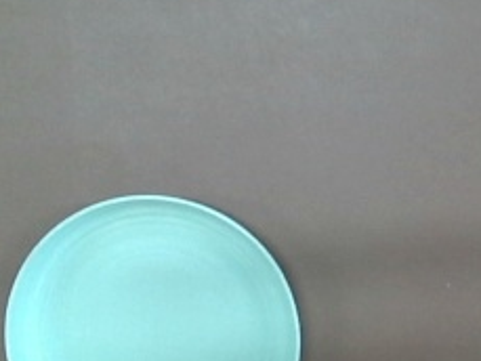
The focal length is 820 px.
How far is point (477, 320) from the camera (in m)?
0.57
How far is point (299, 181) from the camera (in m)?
0.55
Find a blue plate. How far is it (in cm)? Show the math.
Location: (154, 324)
Opposite edges: (5, 337), (299, 337)
Apparent size = 299 − 5 = 294 px
True size ≈ 19.8 cm
Depth = focal length × true size ÷ apparent size = 820 × 19.8 ÷ 294 = 55.2 cm
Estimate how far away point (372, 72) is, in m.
0.54
